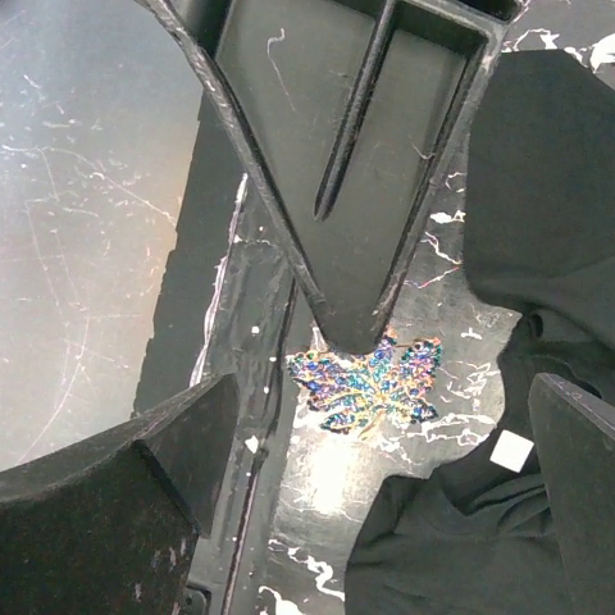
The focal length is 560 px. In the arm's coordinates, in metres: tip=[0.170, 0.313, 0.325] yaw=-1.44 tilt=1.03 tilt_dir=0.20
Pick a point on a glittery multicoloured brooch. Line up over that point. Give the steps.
Glittery multicoloured brooch: at (368, 387)
Spot straight below the gripper: (383, 384)
Error right in the picture ≈ -0.004 m
Error up in the picture ≈ 0.000 m
Picture right, in the arm's axes = (cos(yaw), sin(yaw)) = (cos(-1.44), sin(-1.44)) = (0.130, -0.991)
Picture up, in the arm's axes = (-sin(yaw), cos(yaw)) = (0.991, 0.130)
Move = error right × picture right + error up × picture up = -0.004 × (0.130, -0.991) + 0.000 × (0.991, 0.130) = (-0.001, 0.004) m
Goal = tip + move = (0.170, 0.313) + (-0.001, 0.004) = (0.169, 0.317) m
Distance to move = √((-0.001)² + 0.004²) = 0.004 m
Already lined up (within 0.02 m)? 0.004 < 0.02, so yes
